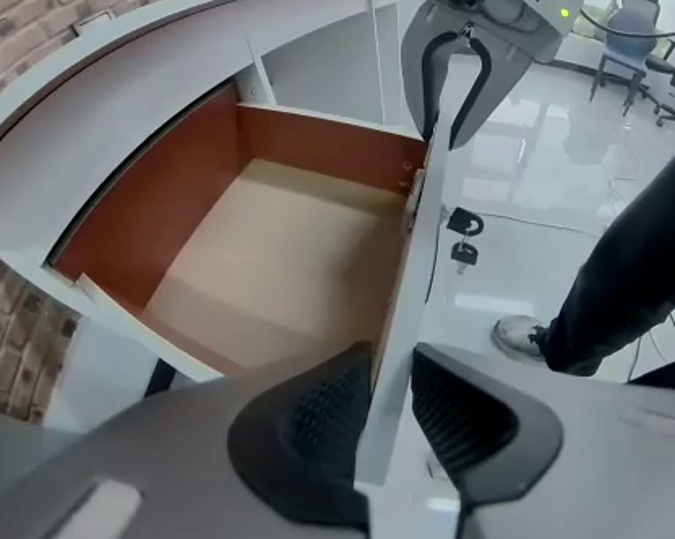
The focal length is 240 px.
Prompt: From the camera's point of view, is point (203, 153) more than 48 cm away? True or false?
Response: False

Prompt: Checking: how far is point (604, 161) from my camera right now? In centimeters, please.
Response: Roughly 74.3 cm

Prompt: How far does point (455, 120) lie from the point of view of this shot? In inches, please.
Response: Roughly 6.4 in

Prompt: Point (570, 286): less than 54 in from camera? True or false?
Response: True

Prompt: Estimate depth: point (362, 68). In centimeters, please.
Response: Roughly 58.9 cm

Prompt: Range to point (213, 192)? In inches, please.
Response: Roughly 12.5 in

